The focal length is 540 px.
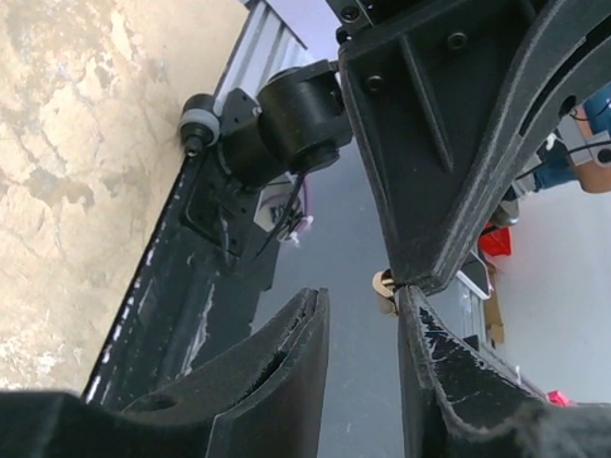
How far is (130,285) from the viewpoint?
1.437 ft

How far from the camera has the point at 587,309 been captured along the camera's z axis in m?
2.47

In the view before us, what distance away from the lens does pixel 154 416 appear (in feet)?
0.22

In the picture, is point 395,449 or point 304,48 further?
point 304,48

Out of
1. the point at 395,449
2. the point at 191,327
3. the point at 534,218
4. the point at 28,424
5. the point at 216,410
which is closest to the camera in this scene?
the point at 28,424

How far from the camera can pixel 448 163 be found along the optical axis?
0.15m

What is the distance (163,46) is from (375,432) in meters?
0.45

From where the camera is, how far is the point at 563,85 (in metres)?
0.16

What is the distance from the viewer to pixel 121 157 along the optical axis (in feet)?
1.55

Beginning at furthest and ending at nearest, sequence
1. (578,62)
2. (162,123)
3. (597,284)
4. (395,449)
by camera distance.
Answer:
(597,284) → (395,449) → (162,123) → (578,62)

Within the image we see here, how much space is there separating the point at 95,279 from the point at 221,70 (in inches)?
11.92

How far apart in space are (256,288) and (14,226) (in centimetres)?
20.7

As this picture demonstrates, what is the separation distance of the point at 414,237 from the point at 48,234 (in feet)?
1.06

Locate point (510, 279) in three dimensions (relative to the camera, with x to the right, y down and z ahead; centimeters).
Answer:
(111.5, 27.6, 282.5)

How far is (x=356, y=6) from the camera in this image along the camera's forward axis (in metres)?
0.17

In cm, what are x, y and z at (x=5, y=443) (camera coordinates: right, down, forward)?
(-1.7, 1.2, 3.5)

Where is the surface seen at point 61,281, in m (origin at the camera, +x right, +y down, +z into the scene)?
(-0.162, 0.035, 0.397)

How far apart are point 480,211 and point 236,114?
0.47m

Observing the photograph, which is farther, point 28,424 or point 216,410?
point 216,410

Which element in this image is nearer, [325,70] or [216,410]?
[216,410]

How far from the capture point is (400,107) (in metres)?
0.17

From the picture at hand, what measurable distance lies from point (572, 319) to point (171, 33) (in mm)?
2469

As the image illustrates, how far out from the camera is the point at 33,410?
36mm
